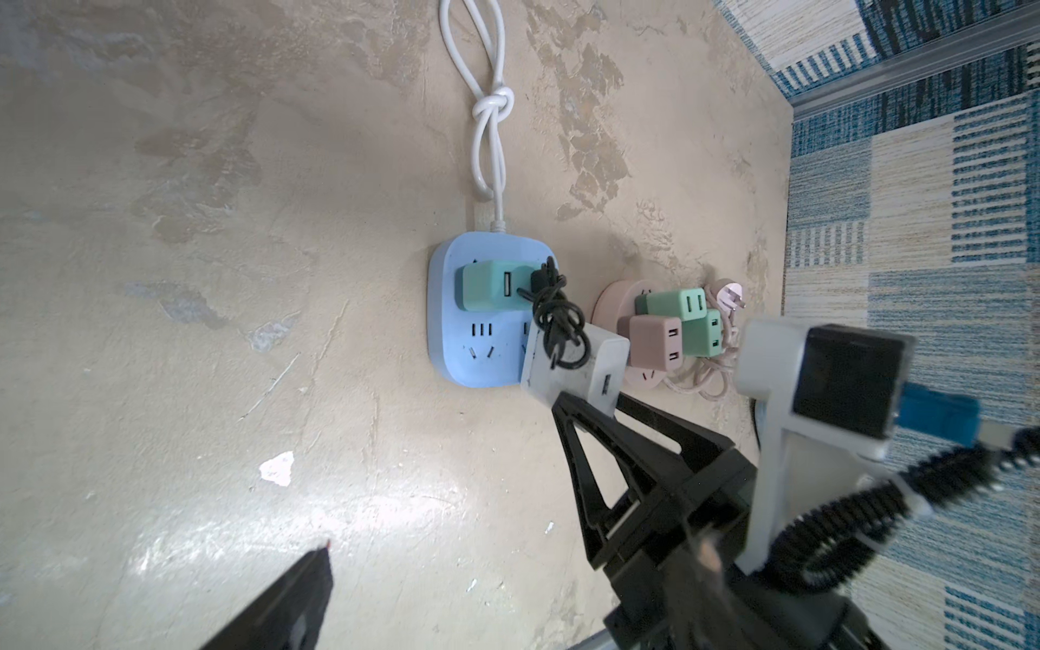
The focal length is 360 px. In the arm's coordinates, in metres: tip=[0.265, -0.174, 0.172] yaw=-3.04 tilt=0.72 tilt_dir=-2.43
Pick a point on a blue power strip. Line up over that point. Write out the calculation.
Blue power strip: pixel (478, 342)
Spot straight below the gripper: (350, 385)
Gap right in the image ~ 0.081 m
Gap up in the image ~ 0.021 m
Image right, in the arm's axes = (cos(yaw), sin(yaw)) = (cos(-3.04), sin(-3.04)) = (-0.995, -0.101)
Image up, in the arm's axes = (-sin(yaw), cos(yaw)) = (0.101, -0.995)
Move = gap right * image right + gap up * image up = 0.081 * (-0.995, -0.101) + 0.021 * (0.101, -0.995) = (-0.078, -0.029) m
New position = tip + move = (0.265, -0.174) + (-0.078, -0.029) = (0.187, -0.203) m
Length of the move = sqrt((-0.078)**2 + (-0.029)**2) = 0.083 m
Lined up already (within 0.02 m)? 0.083 >= 0.02, so no
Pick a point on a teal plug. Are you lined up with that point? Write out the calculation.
Teal plug: pixel (493, 278)
Spot straight below the gripper: (350, 385)
Gap right in the image ~ 0.077 m
Gap up in the image ~ 0.062 m
Image right, in the arm's axes = (cos(yaw), sin(yaw)) = (cos(-3.04), sin(-3.04)) = (-0.995, -0.101)
Image up, in the arm's axes = (-sin(yaw), cos(yaw)) = (0.101, -0.995)
Move = gap right * image right + gap up * image up = 0.077 * (-0.995, -0.101) + 0.062 * (0.101, -0.995) = (-0.070, -0.069) m
New position = tip + move = (0.265, -0.174) + (-0.070, -0.069) = (0.195, -0.243) m
Length of the move = sqrt((-0.070)**2 + (-0.069)**2) = 0.098 m
Lined up (within 0.02 m)? 0.098 >= 0.02, so no
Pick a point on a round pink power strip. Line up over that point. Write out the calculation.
Round pink power strip: pixel (615, 305)
Spot straight below the gripper: (350, 385)
Gap right in the image ~ 0.244 m
Gap up in the image ~ 0.038 m
Image right, in the arm's axes = (cos(yaw), sin(yaw)) = (cos(-3.04), sin(-3.04)) = (-0.995, -0.101)
Image up, in the arm's axes = (-sin(yaw), cos(yaw)) = (0.101, -0.995)
Move = gap right * image right + gap up * image up = 0.244 * (-0.995, -0.101) + 0.038 * (0.101, -0.995) = (-0.239, -0.062) m
New position = tip + move = (0.265, -0.174) + (-0.239, -0.062) = (0.026, -0.236) m
Length of the move = sqrt((-0.239)**2 + (-0.062)**2) = 0.247 m
Lined up already (within 0.02 m)? 0.247 >= 0.02, so no
